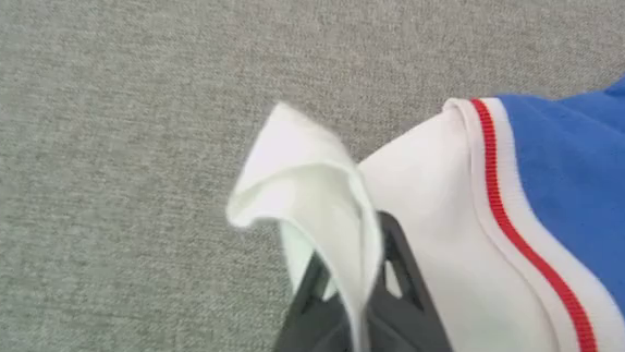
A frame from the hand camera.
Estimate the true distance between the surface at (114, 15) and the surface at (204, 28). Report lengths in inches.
1.1

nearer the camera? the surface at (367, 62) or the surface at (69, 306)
surface at (69, 306)

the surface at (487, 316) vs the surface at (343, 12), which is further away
surface at (343, 12)

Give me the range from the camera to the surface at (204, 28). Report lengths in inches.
7.2

